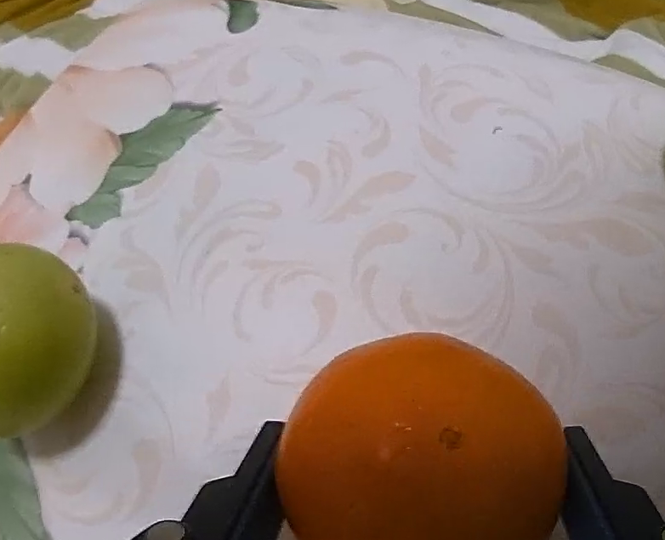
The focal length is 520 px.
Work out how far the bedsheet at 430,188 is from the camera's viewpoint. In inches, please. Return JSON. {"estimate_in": 6.5}
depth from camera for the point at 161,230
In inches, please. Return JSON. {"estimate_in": 6.8}
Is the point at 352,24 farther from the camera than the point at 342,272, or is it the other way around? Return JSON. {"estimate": "point at 352,24"}
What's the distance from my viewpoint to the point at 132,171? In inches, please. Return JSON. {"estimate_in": 7.4}
